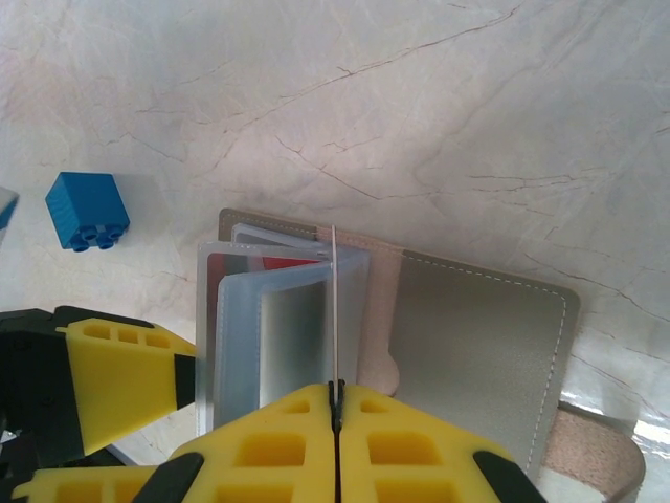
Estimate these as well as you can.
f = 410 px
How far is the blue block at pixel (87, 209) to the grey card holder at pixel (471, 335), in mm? 234
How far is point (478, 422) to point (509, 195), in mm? 77
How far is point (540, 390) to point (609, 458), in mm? 27
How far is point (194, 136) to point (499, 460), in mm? 212
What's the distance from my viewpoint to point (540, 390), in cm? 13.1
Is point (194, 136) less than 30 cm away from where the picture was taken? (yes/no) yes
